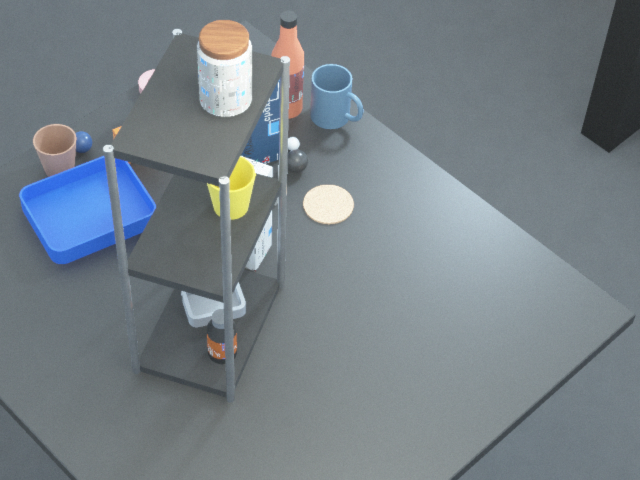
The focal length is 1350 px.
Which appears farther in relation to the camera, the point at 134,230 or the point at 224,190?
the point at 134,230

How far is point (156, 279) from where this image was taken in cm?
199.3

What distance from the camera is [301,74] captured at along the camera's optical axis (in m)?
2.51

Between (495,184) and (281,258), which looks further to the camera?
(495,184)

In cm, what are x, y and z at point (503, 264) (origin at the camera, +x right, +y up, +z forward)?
(32.2, -4.3, 237.6)

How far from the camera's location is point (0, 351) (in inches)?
87.56

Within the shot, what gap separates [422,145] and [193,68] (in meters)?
1.77

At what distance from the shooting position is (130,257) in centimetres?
201.0

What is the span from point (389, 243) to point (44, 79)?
165.4 centimetres

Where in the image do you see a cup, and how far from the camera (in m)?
(55, 148), 2.477 m

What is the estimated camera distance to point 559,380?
7.302ft

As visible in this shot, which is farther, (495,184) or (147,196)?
(495,184)

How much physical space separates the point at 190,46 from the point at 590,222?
5.854 feet

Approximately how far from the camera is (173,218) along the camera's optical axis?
2.06 meters

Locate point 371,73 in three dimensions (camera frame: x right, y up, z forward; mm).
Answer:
(144, 466, 3782)

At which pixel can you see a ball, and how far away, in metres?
[297, 161], 2.463 metres

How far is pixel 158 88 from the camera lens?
187.2 centimetres

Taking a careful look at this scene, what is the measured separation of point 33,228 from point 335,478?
719 mm

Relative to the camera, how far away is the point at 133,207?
242.5cm
